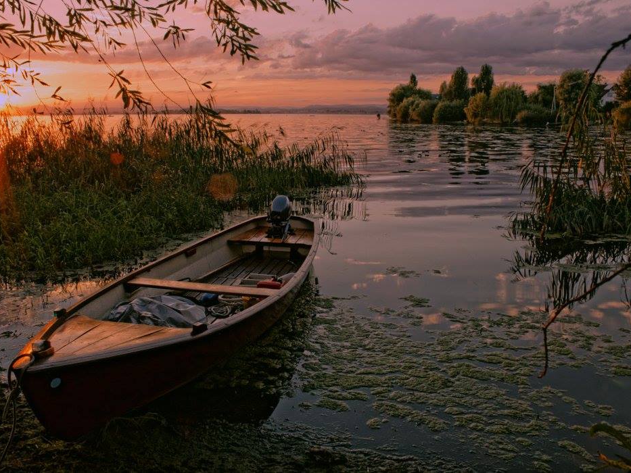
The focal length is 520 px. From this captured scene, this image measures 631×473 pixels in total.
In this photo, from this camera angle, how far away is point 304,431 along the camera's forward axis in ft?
14.7

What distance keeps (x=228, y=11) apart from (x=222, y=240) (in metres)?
4.60

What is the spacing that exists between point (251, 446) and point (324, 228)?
8358 millimetres

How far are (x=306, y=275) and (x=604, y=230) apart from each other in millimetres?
7518

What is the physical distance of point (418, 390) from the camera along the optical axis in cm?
510

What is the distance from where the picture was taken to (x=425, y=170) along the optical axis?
75.4ft

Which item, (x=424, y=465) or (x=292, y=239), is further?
(x=292, y=239)

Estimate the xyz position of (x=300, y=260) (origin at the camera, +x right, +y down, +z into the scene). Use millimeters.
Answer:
(-247, 395, 8520)

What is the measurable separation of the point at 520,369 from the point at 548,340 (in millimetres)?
804

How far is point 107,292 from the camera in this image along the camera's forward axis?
5.52 metres

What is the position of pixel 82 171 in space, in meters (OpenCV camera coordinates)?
(-5.51, -1.53, 12.13)

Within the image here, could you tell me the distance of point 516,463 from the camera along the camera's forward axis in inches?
161

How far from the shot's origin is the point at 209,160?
47.9 ft

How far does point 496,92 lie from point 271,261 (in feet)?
186

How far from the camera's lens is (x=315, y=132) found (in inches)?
1893

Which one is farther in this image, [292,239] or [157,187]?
[157,187]

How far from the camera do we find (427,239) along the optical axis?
11.3 m

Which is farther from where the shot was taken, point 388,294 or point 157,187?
point 157,187

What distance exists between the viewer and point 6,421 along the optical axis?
172 inches

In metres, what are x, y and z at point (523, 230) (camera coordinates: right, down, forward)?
(4.71, -0.13, 11.84)

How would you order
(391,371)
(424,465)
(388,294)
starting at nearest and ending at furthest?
(424,465), (391,371), (388,294)

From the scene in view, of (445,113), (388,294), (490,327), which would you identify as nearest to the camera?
(490,327)

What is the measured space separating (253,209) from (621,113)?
95.9 feet
